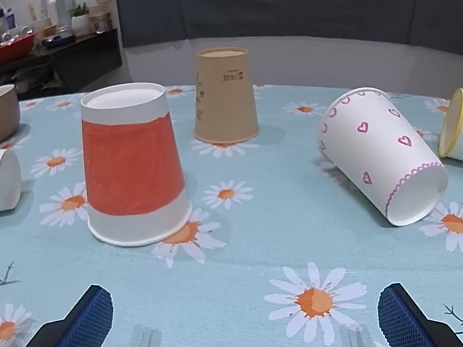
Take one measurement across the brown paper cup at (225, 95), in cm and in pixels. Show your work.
True size ≈ 5.7 cm
Opposite edges: (195, 95), (253, 95)
Size in pixels = 253 − 195 = 58 px
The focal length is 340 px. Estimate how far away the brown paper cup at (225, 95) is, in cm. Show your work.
Depth = focal length × true size ÷ size in pixels = 340 × 5.7 ÷ 58 = 33.4 cm
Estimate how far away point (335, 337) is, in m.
0.152
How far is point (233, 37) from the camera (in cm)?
93.9
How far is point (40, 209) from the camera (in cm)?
25.4
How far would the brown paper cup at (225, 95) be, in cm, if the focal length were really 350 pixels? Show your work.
Depth = focal length × true size ÷ size in pixels = 350 × 5.7 ÷ 58 = 34.4 cm
